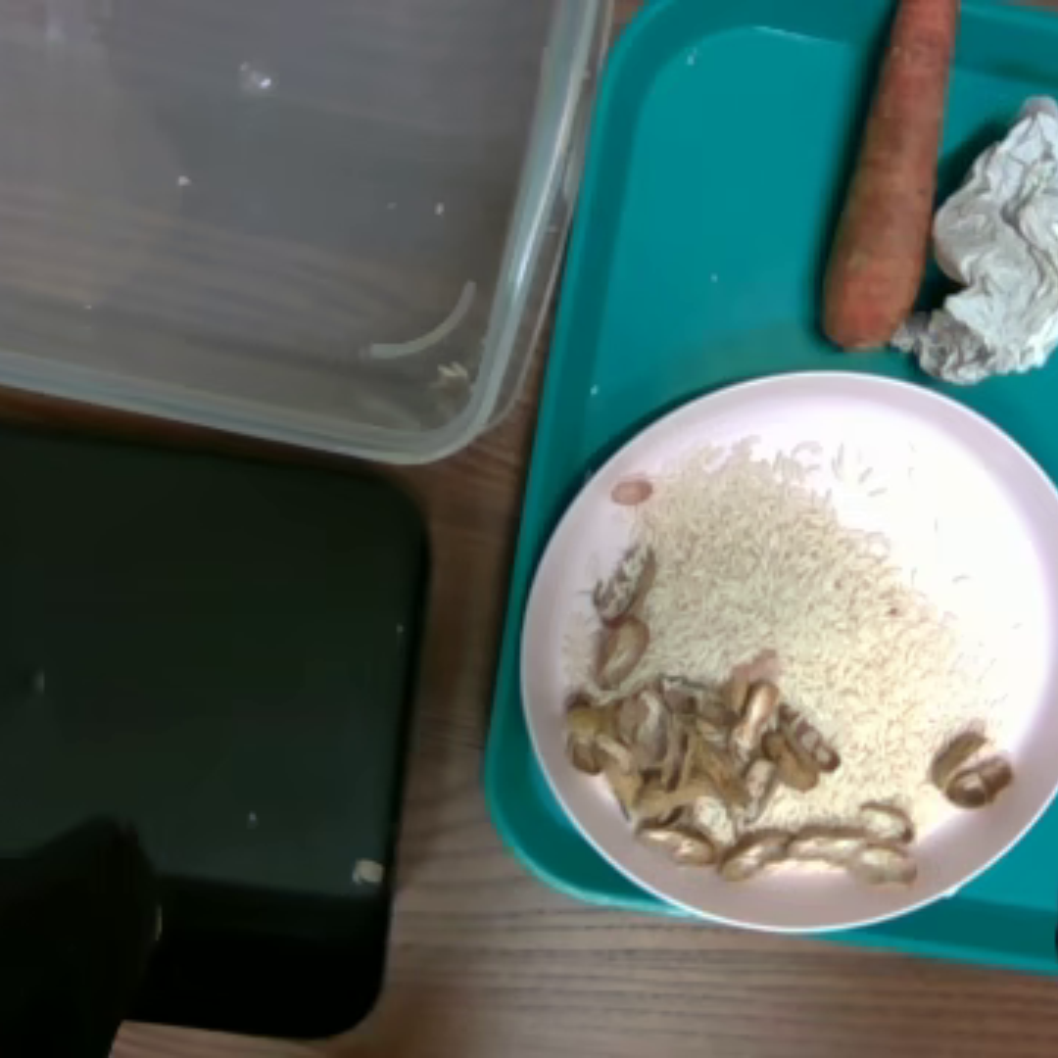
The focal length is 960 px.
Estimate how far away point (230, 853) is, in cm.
33.1
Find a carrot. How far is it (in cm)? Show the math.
Location: (880, 251)
Edge pixels: (857, 166), (932, 181)
Apparent size = √((932 - 857)² + (181 - 166)²) = 76 px
Actual size ≈ 2.2 cm
Depth = focal length · actual size / apparent size = 960 · 2.2 / 76 = 27.8 cm
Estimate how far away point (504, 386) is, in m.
0.219
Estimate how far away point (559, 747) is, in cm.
31.5
